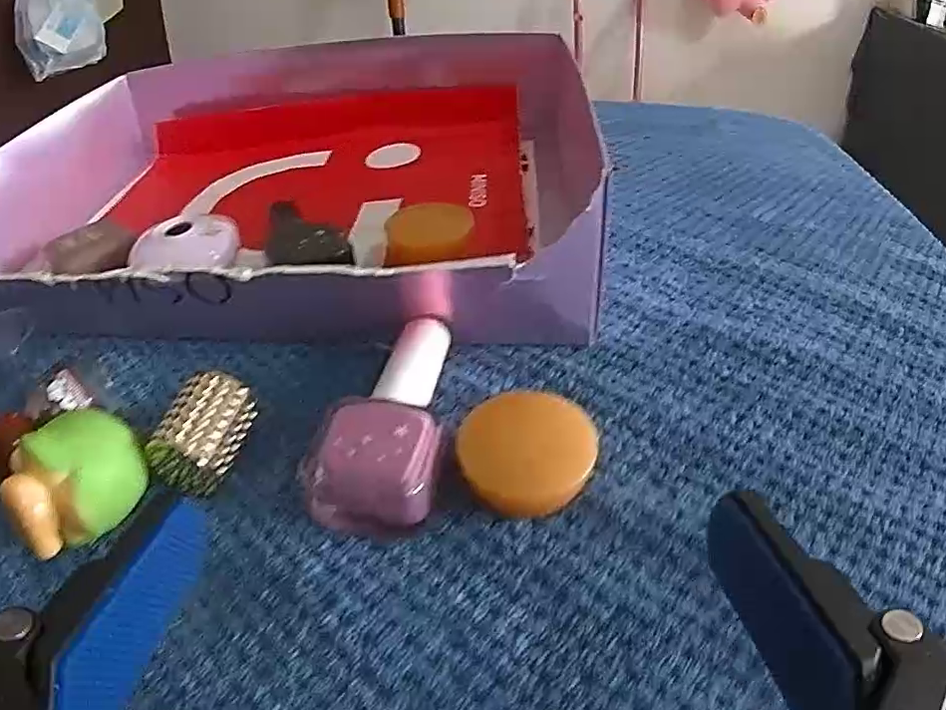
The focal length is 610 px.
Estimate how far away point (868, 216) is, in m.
0.292
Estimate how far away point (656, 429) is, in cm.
18.1
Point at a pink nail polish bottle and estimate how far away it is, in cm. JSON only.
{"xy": [366, 472], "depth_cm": 15.5}
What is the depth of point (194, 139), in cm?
38.9
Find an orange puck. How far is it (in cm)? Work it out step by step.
Pixel: (527, 449)
Opposite edges: (468, 482), (591, 420)
Size in the image = √((591 − 468)² + (482 − 420)²) = 138 px
Real size ≈ 3.8 cm
Distance from the camera = focal length × real size / size in the image = 610 × 3.8 / 138 = 16.8 cm
